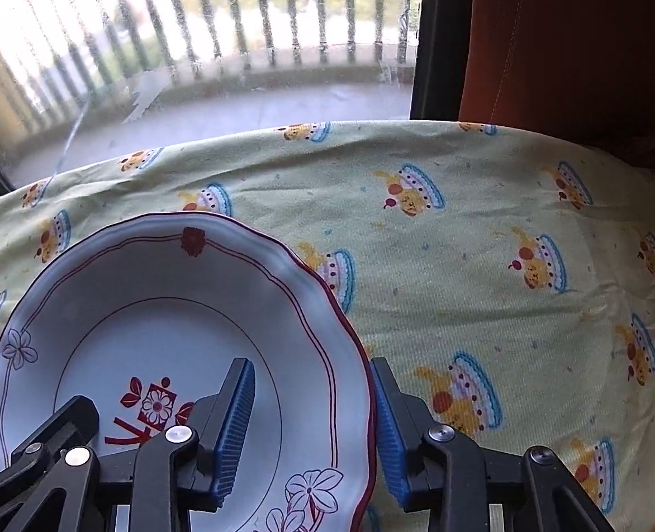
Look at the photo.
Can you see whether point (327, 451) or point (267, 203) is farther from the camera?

point (267, 203)

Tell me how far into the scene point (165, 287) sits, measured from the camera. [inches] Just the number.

5.5

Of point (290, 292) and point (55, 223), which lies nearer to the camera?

point (290, 292)

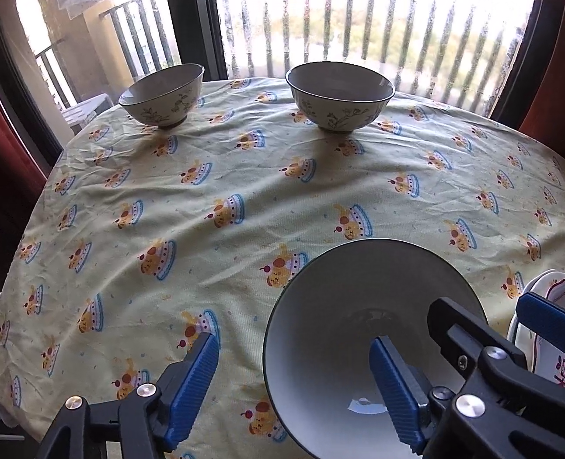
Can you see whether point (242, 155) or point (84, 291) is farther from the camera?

point (242, 155)

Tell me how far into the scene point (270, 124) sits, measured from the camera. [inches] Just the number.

13.2

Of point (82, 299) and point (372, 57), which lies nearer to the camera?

point (82, 299)

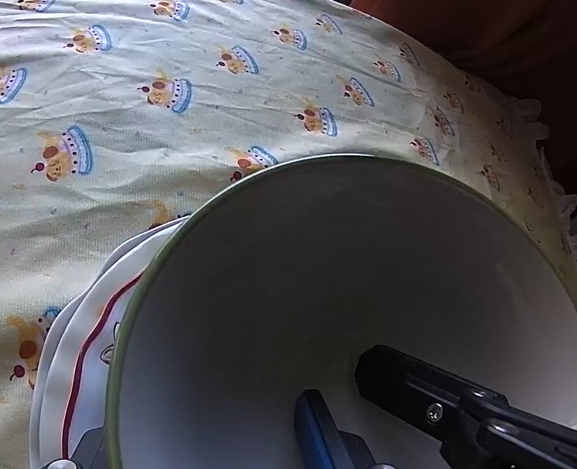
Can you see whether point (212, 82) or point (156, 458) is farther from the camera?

point (212, 82)

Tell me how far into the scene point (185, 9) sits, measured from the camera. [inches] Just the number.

12.1

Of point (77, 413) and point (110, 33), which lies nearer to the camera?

point (77, 413)

